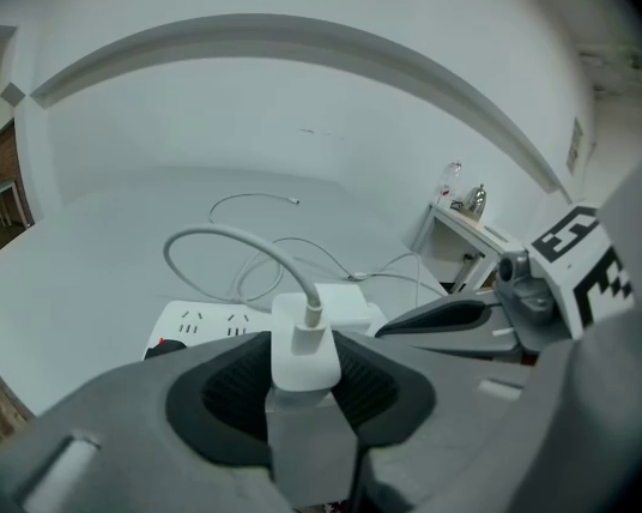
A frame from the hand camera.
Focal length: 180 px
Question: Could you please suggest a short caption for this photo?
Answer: Gripper holding a plug with cable

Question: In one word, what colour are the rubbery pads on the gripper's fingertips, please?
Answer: Black

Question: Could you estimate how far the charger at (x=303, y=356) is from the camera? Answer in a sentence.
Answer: From where the picture was taken, the charger at (x=303, y=356) is about 9.4 centimetres away.

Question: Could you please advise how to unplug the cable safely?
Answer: Hold the connector firmly and pull it straight out rather than tugging on the cord.

